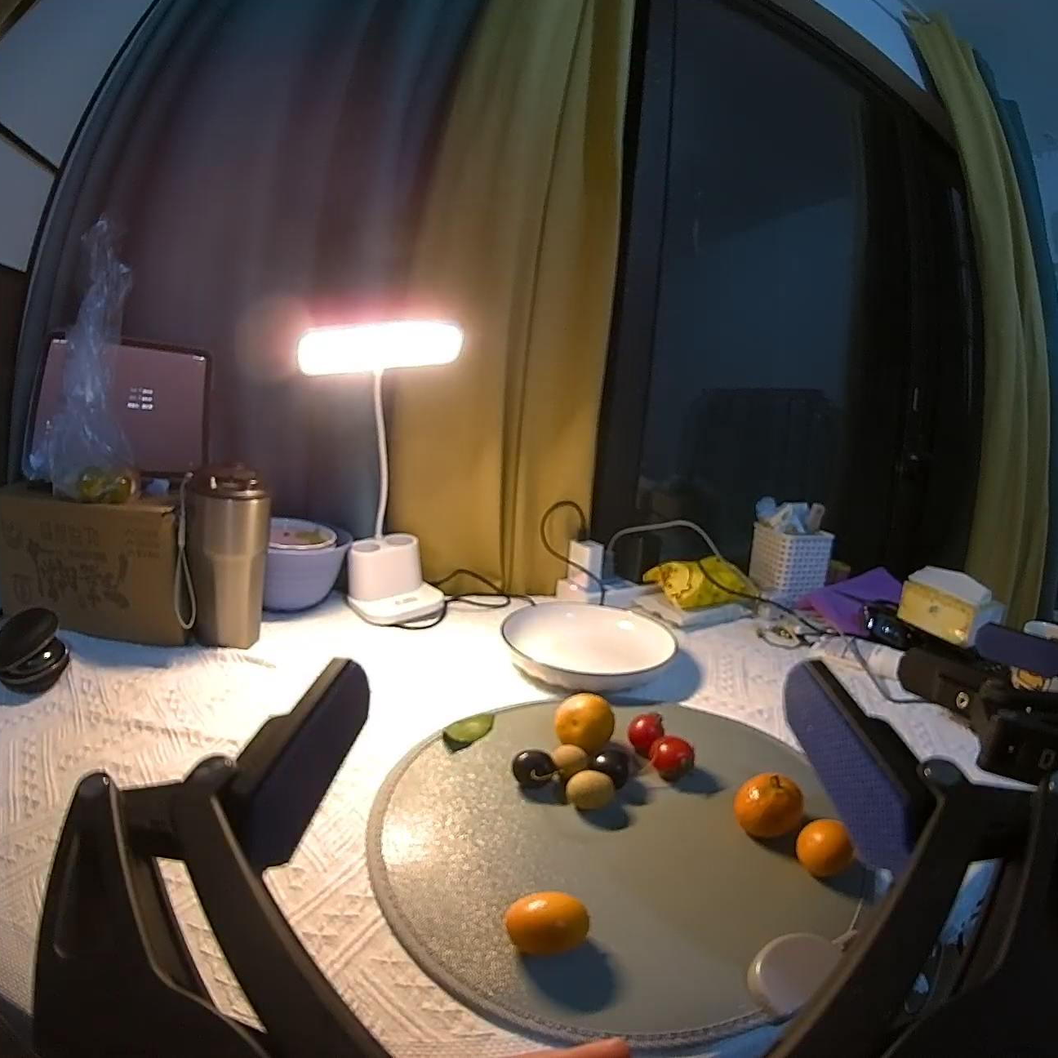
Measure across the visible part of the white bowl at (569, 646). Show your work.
Physical span ~ 17.1 cm
Edge pixels: (505, 642), (675, 652)
Span in the image = sqrt((675 - 505)**2 + (652 - 642)**2) = 170 px
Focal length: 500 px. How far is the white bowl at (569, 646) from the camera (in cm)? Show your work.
Depth = focal length * physical span / span in the image = 500 * 17.1 / 170 = 50.3 cm
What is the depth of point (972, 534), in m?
0.85
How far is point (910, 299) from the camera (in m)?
0.96
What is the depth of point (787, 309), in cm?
88.5
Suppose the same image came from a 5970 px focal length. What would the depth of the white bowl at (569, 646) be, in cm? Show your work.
Depth = focal length * physical span / span in the image = 5970 * 17.1 / 170 = 600.5 cm
